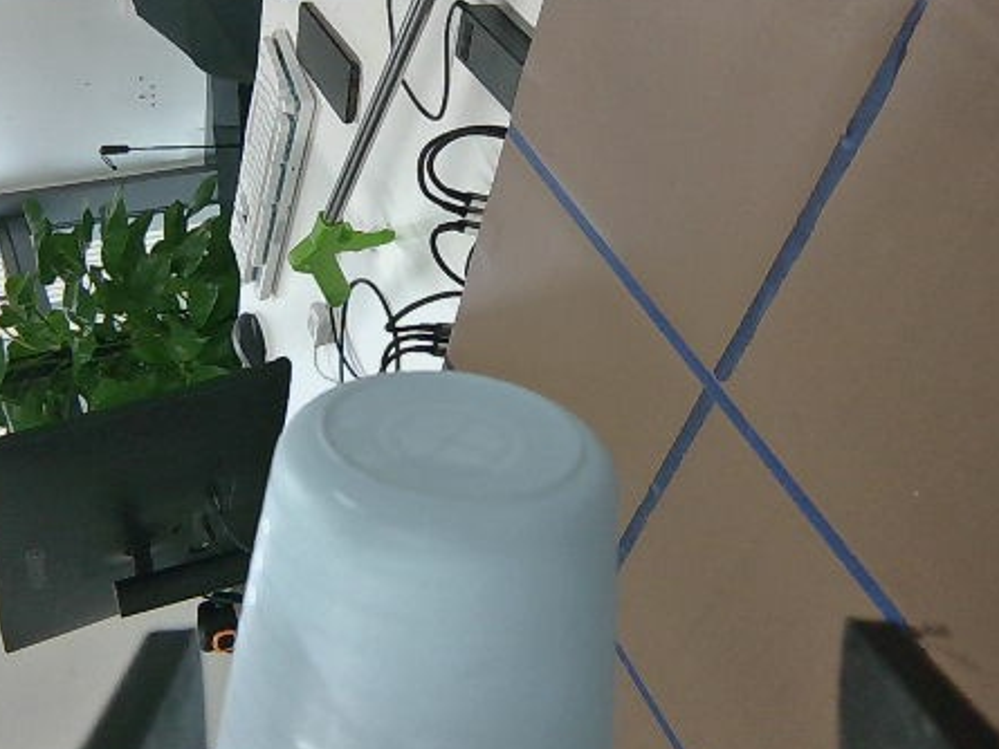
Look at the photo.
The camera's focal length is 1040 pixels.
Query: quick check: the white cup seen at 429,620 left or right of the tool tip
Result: left
